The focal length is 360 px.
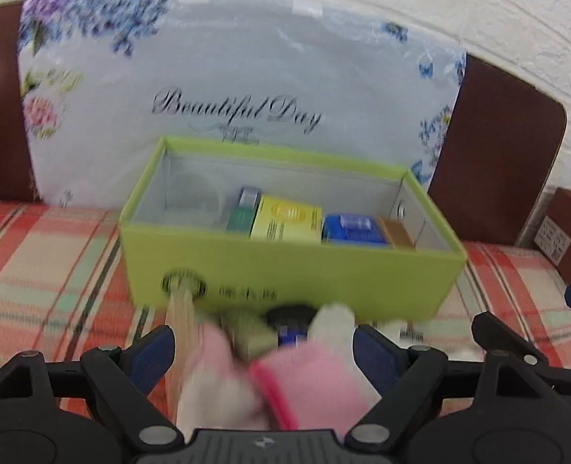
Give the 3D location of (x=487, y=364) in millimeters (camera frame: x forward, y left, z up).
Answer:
(82, -56, -35)

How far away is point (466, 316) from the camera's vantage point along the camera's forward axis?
0.350 metres

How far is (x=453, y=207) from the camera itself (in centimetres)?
45.1

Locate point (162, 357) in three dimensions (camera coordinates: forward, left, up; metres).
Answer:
(0.115, 0.043, -0.044)

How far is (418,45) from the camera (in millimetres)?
327

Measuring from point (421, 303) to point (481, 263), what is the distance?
181mm

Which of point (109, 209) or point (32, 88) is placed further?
point (109, 209)

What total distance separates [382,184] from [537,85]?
0.280m

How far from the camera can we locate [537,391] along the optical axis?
6.7cm

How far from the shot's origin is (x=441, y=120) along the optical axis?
0.378 metres

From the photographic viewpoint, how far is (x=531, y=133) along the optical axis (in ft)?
1.296

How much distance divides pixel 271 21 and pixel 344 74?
0.092 meters

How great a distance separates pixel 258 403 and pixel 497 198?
43.5cm

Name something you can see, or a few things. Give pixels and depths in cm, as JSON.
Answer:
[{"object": "gold box", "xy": [396, 231], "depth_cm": 38.5}, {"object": "blue box", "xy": [354, 229], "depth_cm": 33.8}, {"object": "yellow medicine box", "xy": [286, 219], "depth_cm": 35.8}, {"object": "open green box", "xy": [293, 275], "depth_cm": 27.1}, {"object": "floral bag", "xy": [240, 108], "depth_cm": 35.1}, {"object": "teal box", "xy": [242, 217], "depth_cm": 35.5}]

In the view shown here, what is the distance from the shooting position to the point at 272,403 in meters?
0.193

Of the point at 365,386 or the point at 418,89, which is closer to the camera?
the point at 365,386

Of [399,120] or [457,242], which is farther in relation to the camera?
[399,120]

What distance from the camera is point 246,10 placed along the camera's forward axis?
0.965ft
